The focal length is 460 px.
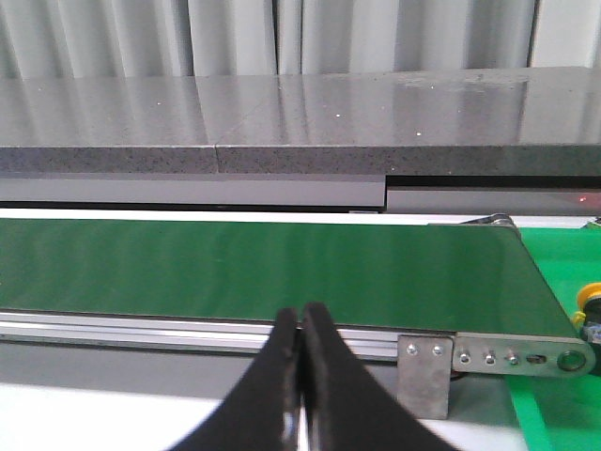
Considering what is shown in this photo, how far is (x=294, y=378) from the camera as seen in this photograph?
0.081m

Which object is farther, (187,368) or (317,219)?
(317,219)

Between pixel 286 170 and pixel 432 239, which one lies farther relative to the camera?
pixel 286 170

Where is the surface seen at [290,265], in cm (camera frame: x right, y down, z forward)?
(-0.6, 4.1, 37.6)

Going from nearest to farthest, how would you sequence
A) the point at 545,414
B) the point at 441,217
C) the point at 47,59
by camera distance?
the point at 545,414, the point at 441,217, the point at 47,59

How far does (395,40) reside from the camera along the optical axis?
1.117 metres

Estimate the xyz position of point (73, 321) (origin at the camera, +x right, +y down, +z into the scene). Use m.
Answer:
(-0.159, 0.076, 0.331)

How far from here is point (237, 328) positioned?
313mm

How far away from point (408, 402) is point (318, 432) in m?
0.269

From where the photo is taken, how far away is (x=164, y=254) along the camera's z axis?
1.318ft

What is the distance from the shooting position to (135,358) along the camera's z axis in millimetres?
388

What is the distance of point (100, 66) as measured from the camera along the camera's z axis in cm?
129.6

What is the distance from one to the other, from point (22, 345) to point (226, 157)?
0.310m

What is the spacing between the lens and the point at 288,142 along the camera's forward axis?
604 millimetres

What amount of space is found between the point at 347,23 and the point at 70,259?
3.221ft

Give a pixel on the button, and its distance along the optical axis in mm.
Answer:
(592, 305), 372 mm

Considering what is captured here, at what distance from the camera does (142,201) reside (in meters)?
0.659

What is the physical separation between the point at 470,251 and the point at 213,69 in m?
1.023
